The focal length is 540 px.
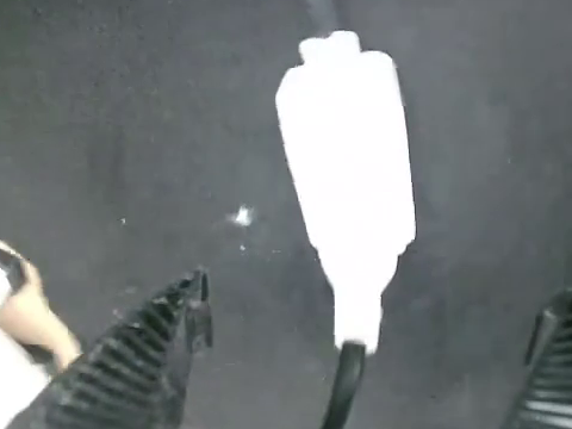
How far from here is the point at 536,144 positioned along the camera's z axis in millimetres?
154

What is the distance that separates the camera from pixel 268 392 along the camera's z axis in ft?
0.716

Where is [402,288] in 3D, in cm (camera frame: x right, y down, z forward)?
(3.9, 2.5, 18.5)

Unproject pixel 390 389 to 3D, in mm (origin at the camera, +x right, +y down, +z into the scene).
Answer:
(40, 67, 211)

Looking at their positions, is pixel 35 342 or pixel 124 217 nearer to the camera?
pixel 124 217

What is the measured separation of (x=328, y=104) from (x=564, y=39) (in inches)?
2.36

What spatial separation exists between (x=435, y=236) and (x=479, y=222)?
0.013m

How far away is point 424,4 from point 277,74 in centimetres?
4.1

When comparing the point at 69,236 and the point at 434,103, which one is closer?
the point at 434,103

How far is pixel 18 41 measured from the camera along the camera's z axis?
0.498ft

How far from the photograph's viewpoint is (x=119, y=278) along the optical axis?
0.195 m

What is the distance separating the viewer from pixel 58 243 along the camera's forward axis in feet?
0.621

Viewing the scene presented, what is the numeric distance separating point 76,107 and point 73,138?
11 mm

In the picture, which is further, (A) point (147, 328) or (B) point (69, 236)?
(B) point (69, 236)

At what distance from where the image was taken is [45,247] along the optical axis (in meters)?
0.190

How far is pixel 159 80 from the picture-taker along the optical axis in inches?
6.07

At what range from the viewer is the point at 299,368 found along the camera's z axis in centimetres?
20.9
